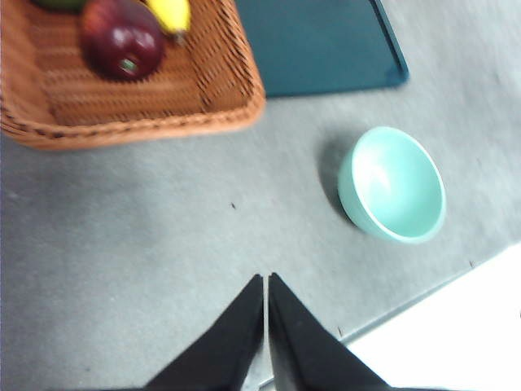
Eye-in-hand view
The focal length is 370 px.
- Still short of the plum located at (123,48) after the jaws advance 35 centimeters straight ahead?
- no
- distance gripper fingertips→the dark teal tray located at (326,45)? In cm, please. Tell me briefly.
- roughly 41 centimeters
- The gripper tips — how far from the banana located at (172,12)? In cm, please. Answer in a sentence.
- It measures 28 centimeters.
- Identify whether the end effector should move up or down in the wrist image to point at the plum located at (123,48). Answer in a sentence.
- Go up.
